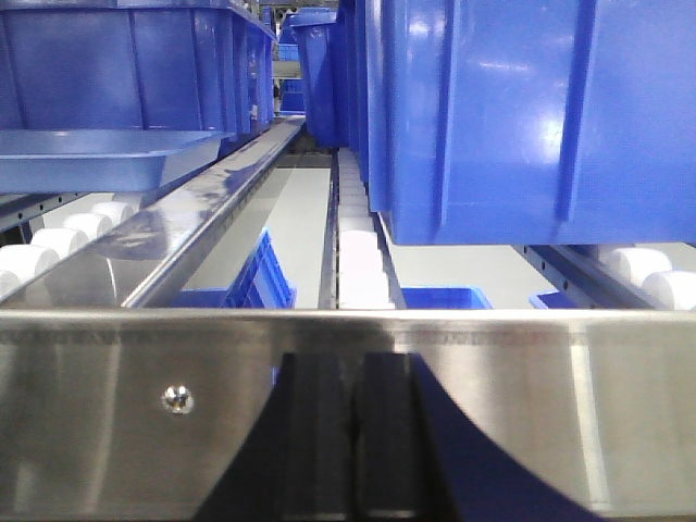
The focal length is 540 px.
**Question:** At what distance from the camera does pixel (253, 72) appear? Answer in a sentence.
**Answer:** The camera's distance to pixel (253, 72) comes out to 762 millimeters.

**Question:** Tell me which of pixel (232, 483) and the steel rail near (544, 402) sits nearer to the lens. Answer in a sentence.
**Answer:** Looking at pixel (232, 483) and the steel rail near (544, 402), the camera sits closer to pixel (232, 483).

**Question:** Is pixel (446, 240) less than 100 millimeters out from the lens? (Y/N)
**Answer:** N

